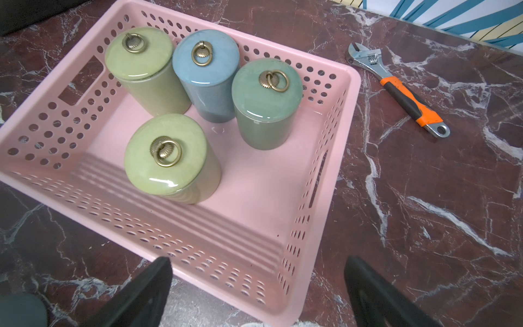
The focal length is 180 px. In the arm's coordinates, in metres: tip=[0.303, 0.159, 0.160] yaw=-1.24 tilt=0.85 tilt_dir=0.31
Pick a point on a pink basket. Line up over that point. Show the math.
Pink basket: at (227, 227)
Going straight down, the gripper lands at: (255, 251)
Gap right in the image ~ -0.037 m
Gap up in the image ~ 0.028 m
Image right, in the arm's axes = (cos(yaw), sin(yaw)) = (cos(-1.24), sin(-1.24)) = (0.325, -0.946)
Image up, in the arm's axes = (-sin(yaw), cos(yaw)) = (0.946, 0.325)
Move = gap right * image right + gap up * image up = -0.037 * (0.325, -0.946) + 0.028 * (0.946, 0.325) = (0.014, 0.044) m
Goal = tip + move = (0.303, 0.159) + (0.014, 0.044) = (0.317, 0.203) m
Distance to move = sqrt(0.014**2 + 0.044**2) = 0.046 m
Lined up already (within 0.02 m)? 0.046 >= 0.02, so no
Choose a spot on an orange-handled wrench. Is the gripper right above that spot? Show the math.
Orange-handled wrench: at (402, 90)
Going straight down, the gripper lands at: (255, 251)
Gap right in the image ~ 0.230 m
Gap up in the image ~ 0.220 m
Image right, in the arm's axes = (cos(yaw), sin(yaw)) = (cos(-1.24), sin(-1.24)) = (0.325, -0.946)
Image up, in the arm's axes = (-sin(yaw), cos(yaw)) = (0.946, 0.325)
Move = gap right * image right + gap up * image up = 0.230 * (0.325, -0.946) + 0.220 * (0.946, 0.325) = (0.283, -0.146) m
Goal = tip + move = (0.303, 0.159) + (0.283, -0.146) = (0.586, 0.013) m
Distance to move = sqrt(0.283**2 + (-0.146)**2) = 0.318 m
Lined up (within 0.02 m)? 0.318 >= 0.02, so no
